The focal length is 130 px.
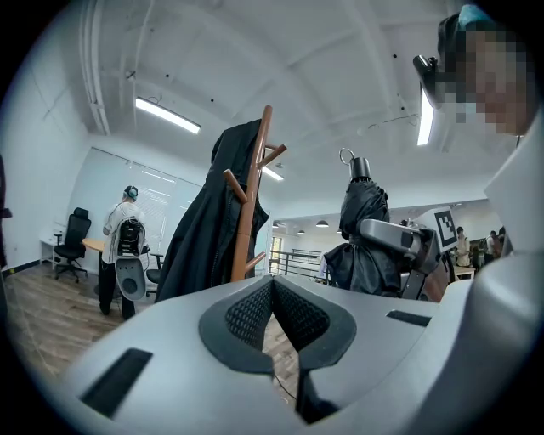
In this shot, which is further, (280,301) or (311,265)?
(311,265)

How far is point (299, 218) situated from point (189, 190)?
3551 mm

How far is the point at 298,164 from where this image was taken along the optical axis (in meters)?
3.983

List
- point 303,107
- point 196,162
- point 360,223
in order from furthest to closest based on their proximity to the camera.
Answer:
point 196,162
point 303,107
point 360,223

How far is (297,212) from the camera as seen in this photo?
4.386m

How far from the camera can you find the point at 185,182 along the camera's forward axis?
9.630 feet

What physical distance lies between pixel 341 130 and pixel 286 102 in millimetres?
1467

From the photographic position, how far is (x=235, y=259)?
29.6 cm

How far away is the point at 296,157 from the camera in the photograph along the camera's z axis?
368.5 centimetres

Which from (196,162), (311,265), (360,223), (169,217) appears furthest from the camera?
(311,265)

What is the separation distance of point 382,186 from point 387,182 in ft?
0.558

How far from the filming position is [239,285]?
88mm

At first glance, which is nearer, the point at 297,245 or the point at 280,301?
the point at 280,301

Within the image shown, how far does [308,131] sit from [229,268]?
11.377 ft

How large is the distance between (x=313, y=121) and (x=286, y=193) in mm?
2772

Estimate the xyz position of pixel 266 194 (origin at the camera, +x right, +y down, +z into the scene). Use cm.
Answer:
(-25.2, -81.9, 489.6)

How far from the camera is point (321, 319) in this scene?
5.9 cm

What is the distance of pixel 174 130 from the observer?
241.4cm

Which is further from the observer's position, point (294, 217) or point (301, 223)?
point (301, 223)

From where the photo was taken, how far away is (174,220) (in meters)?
2.700

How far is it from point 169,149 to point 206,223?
375.5 centimetres

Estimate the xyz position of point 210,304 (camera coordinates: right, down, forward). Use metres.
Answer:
(-0.037, 0.052, 0.062)

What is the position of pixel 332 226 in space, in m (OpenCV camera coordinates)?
(2.280, 0.394, 4.632)
